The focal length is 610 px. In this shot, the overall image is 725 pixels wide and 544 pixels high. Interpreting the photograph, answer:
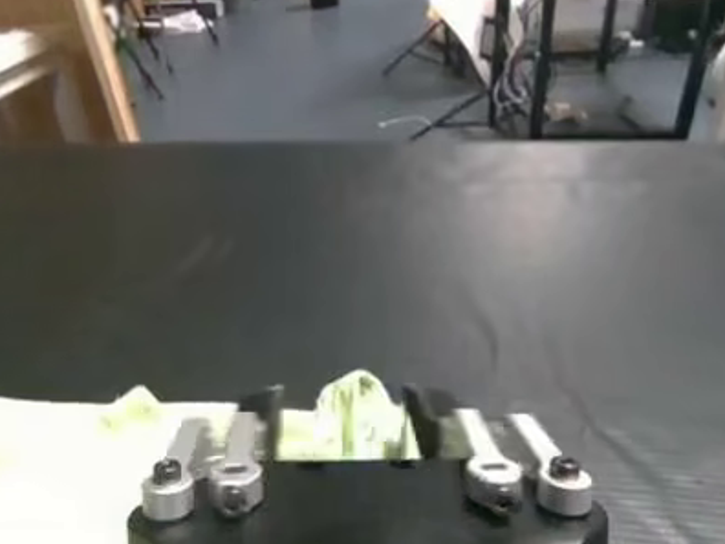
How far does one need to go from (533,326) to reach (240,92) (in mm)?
3160

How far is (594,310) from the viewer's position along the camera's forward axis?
32.6 centimetres

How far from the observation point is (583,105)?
268.1cm

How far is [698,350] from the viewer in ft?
0.98

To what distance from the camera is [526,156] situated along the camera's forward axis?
0.48m

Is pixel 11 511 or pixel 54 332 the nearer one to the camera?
pixel 11 511

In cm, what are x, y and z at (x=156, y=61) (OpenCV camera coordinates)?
(-134.2, -137.1, 380.4)

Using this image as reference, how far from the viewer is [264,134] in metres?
2.69

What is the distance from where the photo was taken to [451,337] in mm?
313

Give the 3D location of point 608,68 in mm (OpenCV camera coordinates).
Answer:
(1210, -1004, 3045)

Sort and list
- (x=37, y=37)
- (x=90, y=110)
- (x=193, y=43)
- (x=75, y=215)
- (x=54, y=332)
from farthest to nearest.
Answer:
(x=193, y=43)
(x=90, y=110)
(x=37, y=37)
(x=75, y=215)
(x=54, y=332)

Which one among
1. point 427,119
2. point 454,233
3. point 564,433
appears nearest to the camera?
point 564,433

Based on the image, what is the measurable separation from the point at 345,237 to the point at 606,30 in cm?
308.8

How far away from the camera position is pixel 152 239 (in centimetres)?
40.8

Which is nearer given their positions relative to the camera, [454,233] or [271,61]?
[454,233]

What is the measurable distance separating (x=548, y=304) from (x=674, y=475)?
11.0cm

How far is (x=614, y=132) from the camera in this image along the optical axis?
2321 millimetres

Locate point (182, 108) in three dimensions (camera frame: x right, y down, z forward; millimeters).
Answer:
(-940, -848, 3061)

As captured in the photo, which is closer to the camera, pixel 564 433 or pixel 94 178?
pixel 564 433

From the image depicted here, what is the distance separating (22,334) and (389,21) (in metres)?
4.33

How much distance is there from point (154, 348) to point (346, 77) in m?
3.14

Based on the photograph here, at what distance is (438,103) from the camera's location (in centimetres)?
282.5

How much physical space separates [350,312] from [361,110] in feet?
8.60
